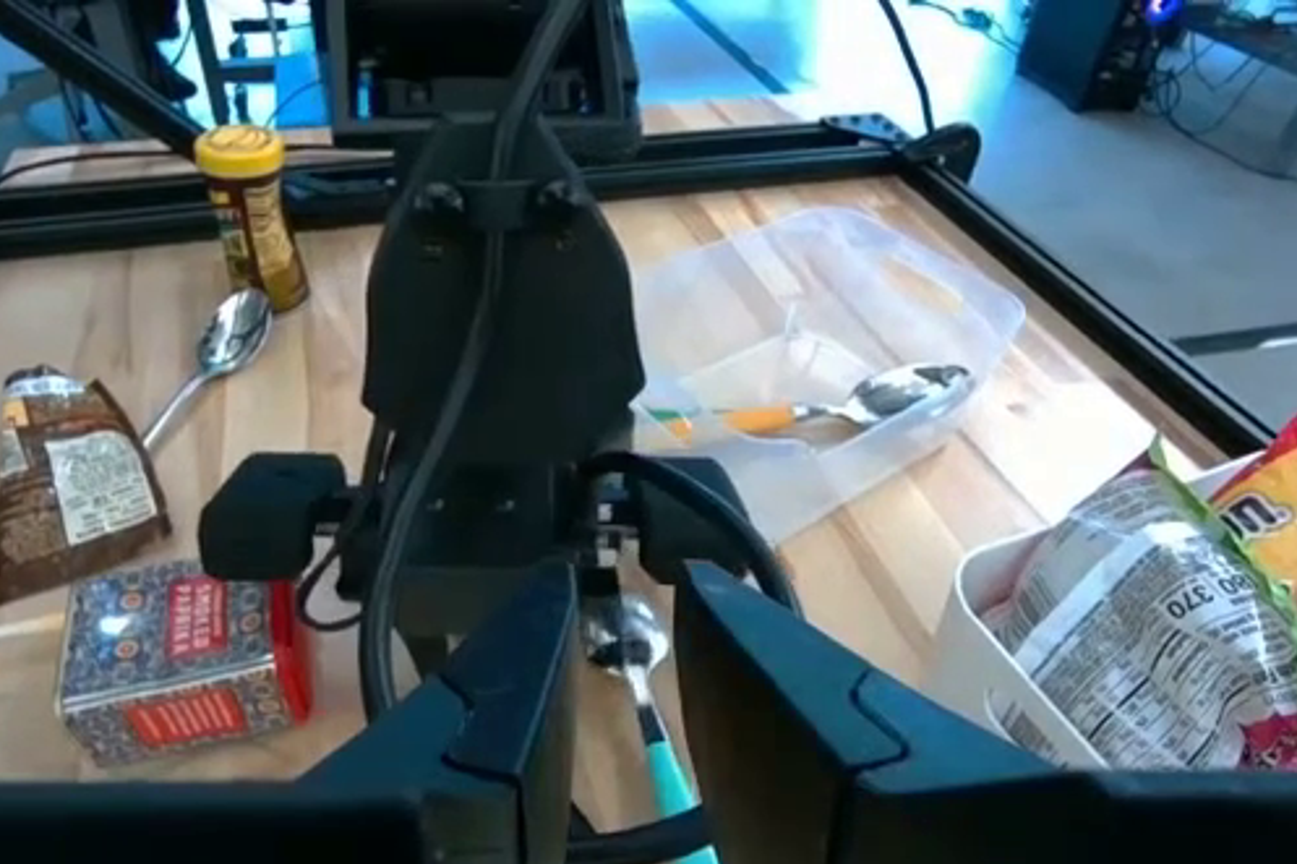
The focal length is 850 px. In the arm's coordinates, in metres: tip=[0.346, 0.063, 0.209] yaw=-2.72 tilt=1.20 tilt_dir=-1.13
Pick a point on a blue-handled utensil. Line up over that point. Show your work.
Blue-handled utensil: at (627, 640)
Where the gripper would land: below the picture
Gap right in the picture: about 0.009 m
Gap up in the picture: about 0.145 m
Picture right, in the arm's axes = (cos(yaw), sin(yaw)) = (cos(-2.72), sin(-2.72)) = (-0.912, -0.409)
Picture up, in the arm's axes = (-sin(yaw), cos(yaw)) = (0.409, -0.912)
Move = gap right * picture right + gap up * picture up = 0.009 * (-0.912, -0.409) + 0.145 * (0.409, -0.912) = (0.051, -0.136) m
Goal = tip + move = (0.346, 0.063) + (0.051, -0.136) = (0.397, -0.073) m
Length of the move = sqrt(0.051^2 + (-0.136)^2) = 0.145 m
Lined up already (within 0.02 m)? 0.145 >= 0.02, so no
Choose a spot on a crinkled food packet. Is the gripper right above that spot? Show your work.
Crinkled food packet: at (1167, 648)
Where the gripper would land: below the picture
Gap right in the picture: about 0.162 m
Gap up in the picture: about 0.078 m
Picture right, in the arm's axes = (cos(yaw), sin(yaw)) = (cos(-2.72), sin(-2.72)) = (-0.912, -0.409)
Picture up, in the arm's axes = (-sin(yaw), cos(yaw)) = (0.409, -0.912)
Move = gap right * picture right + gap up * picture up = 0.162 * (-0.912, -0.409) + 0.078 * (0.409, -0.912) = (-0.116, -0.137) m
Goal = tip + move = (0.346, 0.063) + (-0.116, -0.137) = (0.230, -0.074) m
Length of the move = sqrt((-0.116)^2 + (-0.137)^2) = 0.180 m
Lined up (within 0.02 m)? 0.180 >= 0.02, so no
